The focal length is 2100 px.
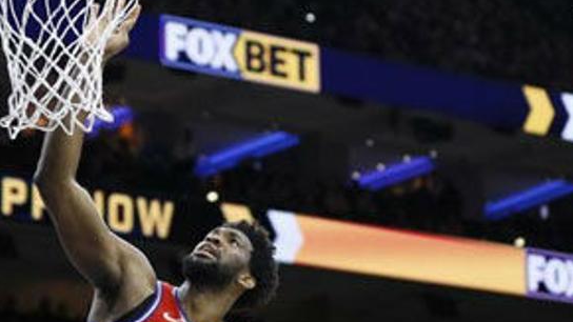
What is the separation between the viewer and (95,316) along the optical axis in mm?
6471

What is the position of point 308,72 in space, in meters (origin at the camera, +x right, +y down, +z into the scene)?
(0.27, -1.11, 26.20)

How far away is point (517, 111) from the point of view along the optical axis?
91.3ft

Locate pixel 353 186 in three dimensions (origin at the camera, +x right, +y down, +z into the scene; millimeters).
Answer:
(916, 355, 28881)

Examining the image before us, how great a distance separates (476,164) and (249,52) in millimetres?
8813

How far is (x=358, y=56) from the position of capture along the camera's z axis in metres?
27.2

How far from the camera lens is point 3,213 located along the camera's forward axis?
24043 millimetres

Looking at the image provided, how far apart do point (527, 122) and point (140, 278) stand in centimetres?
2167

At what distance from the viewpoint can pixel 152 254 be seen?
27.8 meters

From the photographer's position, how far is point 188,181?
26.8 meters

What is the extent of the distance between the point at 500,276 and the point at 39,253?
6.35 meters

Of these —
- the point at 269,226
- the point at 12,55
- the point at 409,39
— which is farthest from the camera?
the point at 409,39

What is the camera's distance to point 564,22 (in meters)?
32.9

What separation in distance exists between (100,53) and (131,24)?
0.99ft

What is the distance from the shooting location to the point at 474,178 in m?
33.4

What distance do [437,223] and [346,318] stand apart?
3.45 m

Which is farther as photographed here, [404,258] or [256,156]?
[256,156]

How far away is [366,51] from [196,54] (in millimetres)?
4669

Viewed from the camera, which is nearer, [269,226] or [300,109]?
[269,226]

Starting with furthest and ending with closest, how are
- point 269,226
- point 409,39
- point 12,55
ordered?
1. point 409,39
2. point 269,226
3. point 12,55

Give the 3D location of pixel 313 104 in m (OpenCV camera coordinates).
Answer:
(0.38, -0.80, 30.00)

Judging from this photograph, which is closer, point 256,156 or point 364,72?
point 364,72

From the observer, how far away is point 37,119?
22.7 ft
